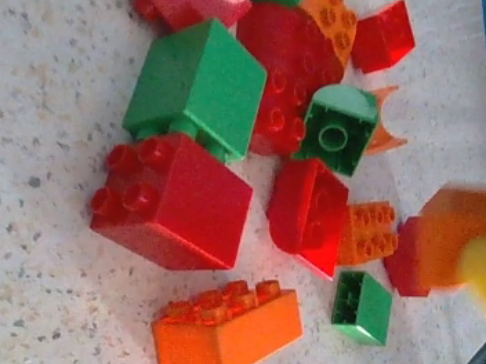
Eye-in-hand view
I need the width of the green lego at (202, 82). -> roughly 0.043 m
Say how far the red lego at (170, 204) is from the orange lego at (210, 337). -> My estimate is 0.046 m.
